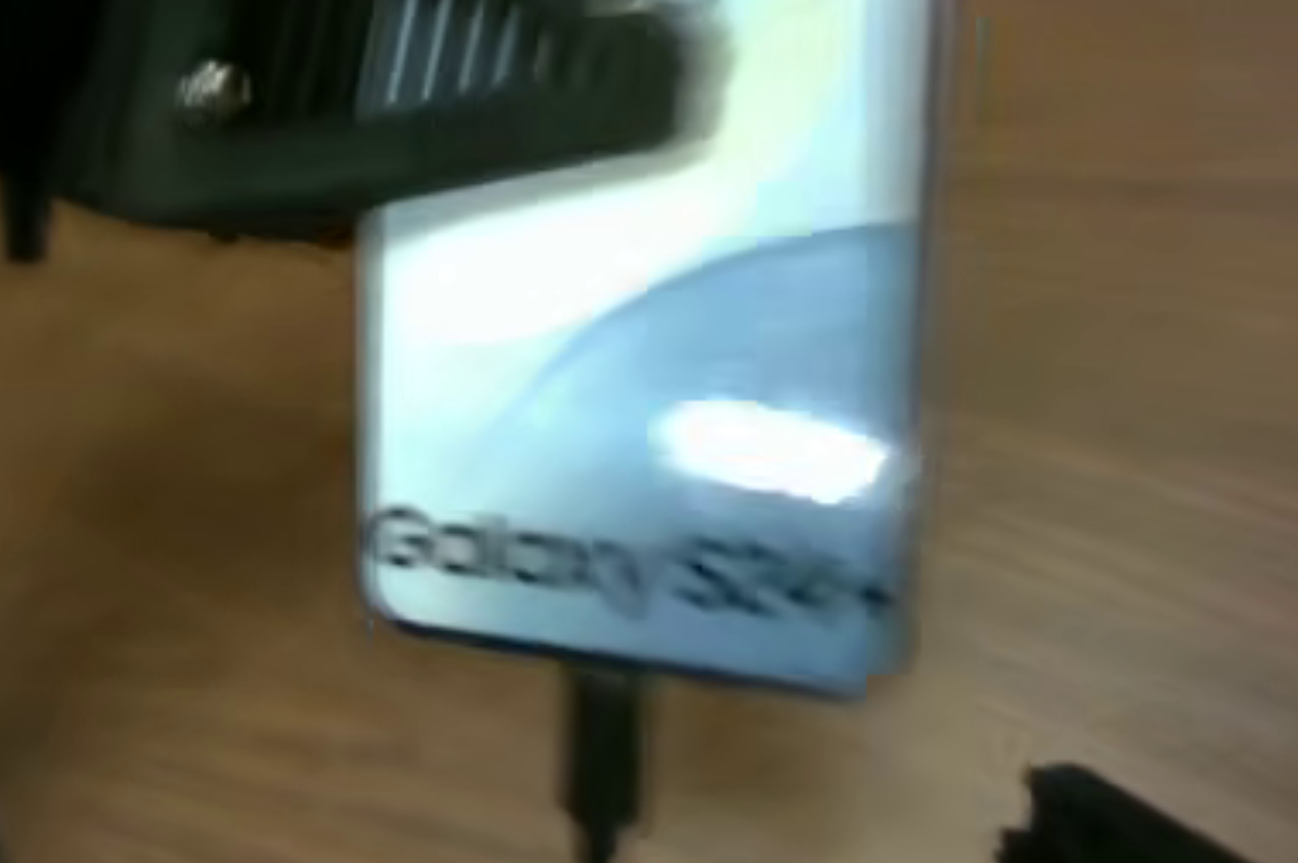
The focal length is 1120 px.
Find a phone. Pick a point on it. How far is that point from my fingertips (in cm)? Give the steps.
Where the fingertips would meet: pixel (525, 816), depth ≈ 9.5 cm
Phone: pixel (642, 313), depth ≈ 13.5 cm
Ahead = object depth − fingertip depth = 13.5 − 9.5 = 4.0 cm
Right of the fingertips ≈ 1.4 cm
Down from the fingertips ≈ -4.6 cm
Straight-line distance = √(ahead² + right² + down²) = √(4.0² + 1.4² + (-4.6)²) = 6.3 cm
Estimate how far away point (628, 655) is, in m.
0.141
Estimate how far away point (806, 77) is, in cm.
12.4
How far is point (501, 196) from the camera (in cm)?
14.2
